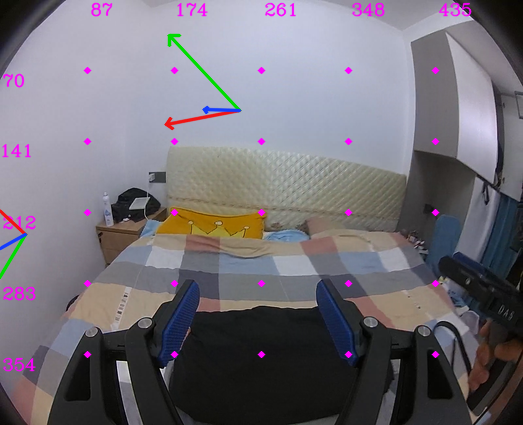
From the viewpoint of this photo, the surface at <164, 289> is 69.4 cm away.
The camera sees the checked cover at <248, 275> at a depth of 85.1 cm.
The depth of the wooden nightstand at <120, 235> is 107.0 cm.
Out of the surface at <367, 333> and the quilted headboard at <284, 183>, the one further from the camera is the quilted headboard at <284, 183>.
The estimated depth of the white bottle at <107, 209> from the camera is 102.6 cm.
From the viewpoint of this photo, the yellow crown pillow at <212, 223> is 115.0 cm away.
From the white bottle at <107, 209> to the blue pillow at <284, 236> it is 116.2 cm.
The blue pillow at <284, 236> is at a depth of 119.1 cm.
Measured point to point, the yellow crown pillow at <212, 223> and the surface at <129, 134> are 103.0 cm apart.
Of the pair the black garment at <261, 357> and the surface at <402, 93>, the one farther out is the surface at <402, 93>.
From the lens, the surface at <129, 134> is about 120.6 cm away.
